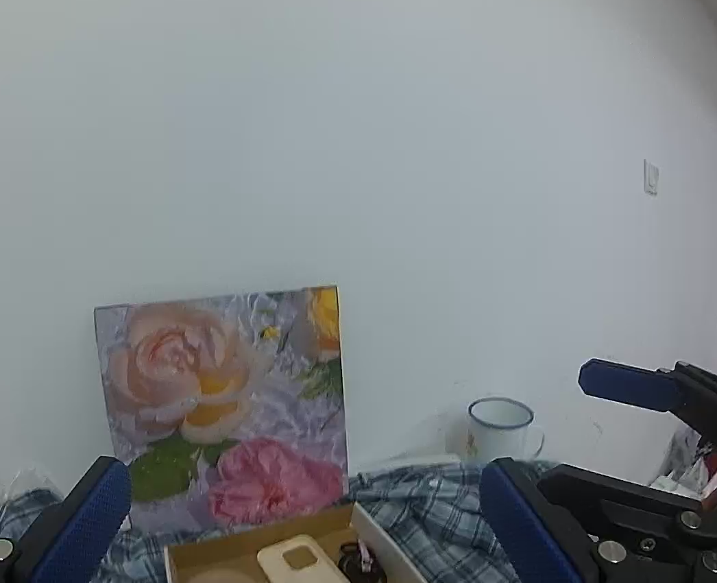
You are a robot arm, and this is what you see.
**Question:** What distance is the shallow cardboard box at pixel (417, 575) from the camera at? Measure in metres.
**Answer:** 0.350 metres

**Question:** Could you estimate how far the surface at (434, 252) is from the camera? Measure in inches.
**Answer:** 24.8 inches

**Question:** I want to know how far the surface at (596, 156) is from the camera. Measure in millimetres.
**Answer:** 796 millimetres

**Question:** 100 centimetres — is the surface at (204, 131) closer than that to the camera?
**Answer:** yes

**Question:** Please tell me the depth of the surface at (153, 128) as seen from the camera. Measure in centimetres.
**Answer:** 43.4 centimetres

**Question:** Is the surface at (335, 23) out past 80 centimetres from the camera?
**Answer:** no

